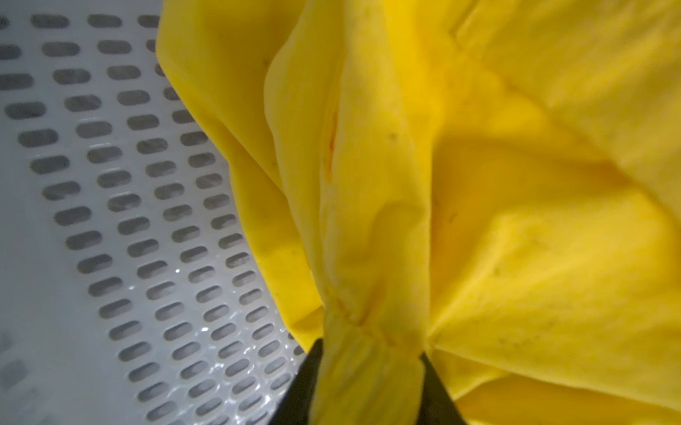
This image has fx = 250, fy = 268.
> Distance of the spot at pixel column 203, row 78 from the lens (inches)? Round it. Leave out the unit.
4
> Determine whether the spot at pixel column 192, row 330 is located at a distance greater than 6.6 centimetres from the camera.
Yes
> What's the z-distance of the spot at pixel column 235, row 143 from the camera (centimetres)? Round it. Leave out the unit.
11
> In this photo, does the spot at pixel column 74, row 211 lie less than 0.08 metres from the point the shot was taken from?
No
